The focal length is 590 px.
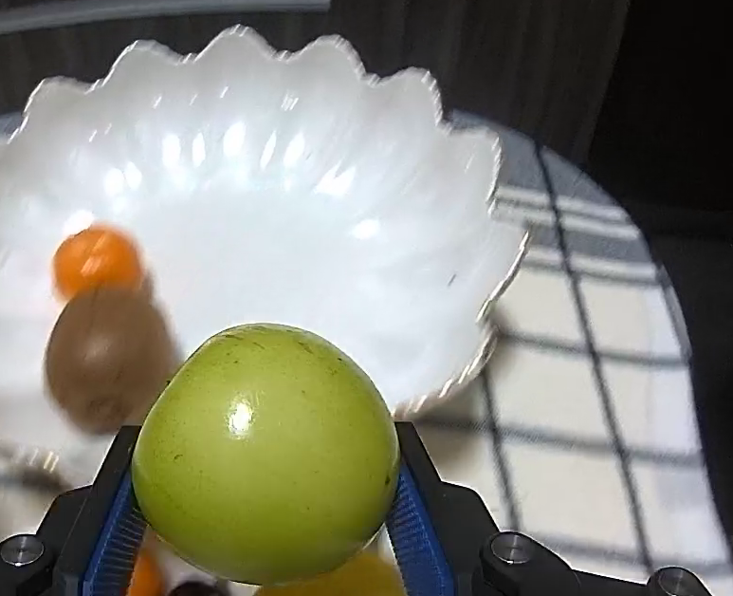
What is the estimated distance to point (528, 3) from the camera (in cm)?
70.0

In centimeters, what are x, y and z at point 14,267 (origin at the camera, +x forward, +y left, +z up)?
(26.7, 18.3, 1.6)

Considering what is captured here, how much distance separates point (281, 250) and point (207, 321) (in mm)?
59

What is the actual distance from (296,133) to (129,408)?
19.6 centimetres

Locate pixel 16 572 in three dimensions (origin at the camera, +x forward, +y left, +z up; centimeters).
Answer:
(6.2, 4.6, -3.8)

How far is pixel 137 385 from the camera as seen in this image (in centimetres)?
20.5

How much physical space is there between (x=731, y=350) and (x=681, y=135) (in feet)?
1.092

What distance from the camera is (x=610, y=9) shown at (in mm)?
699

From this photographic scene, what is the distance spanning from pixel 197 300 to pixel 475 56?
2.086 feet

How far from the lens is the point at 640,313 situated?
0.305 m

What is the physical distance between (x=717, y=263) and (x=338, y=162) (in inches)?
31.54

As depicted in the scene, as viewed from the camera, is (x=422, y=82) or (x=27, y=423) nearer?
(x=27, y=423)

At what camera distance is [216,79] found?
33.3 centimetres

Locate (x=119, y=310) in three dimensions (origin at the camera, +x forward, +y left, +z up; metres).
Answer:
(0.213, 0.096, -0.005)

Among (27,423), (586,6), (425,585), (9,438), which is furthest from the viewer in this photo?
(586,6)

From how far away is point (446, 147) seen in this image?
0.955 ft

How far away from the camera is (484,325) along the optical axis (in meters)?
0.213

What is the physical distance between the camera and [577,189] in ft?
1.205

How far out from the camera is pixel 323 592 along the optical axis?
16.1 cm

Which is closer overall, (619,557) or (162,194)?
(619,557)

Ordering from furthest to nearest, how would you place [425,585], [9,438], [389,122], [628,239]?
[628,239] > [389,122] > [9,438] > [425,585]

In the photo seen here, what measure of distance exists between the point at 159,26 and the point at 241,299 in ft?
1.939

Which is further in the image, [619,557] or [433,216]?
[433,216]
